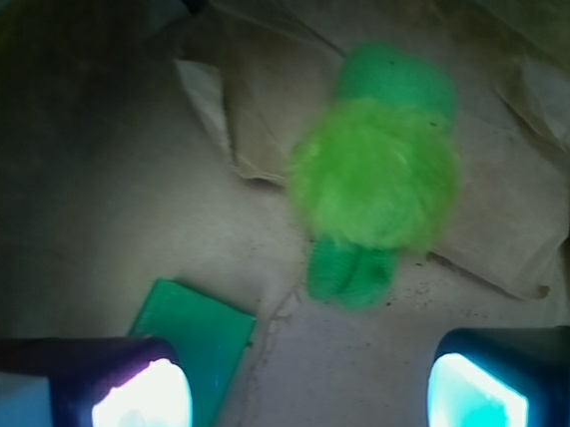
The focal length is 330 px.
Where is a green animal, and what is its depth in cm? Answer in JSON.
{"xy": [378, 190], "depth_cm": 7.7}
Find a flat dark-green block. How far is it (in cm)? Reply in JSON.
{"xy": [194, 333], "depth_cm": 8.7}
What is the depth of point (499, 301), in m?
0.11
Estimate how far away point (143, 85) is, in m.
0.11
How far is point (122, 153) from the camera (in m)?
0.10
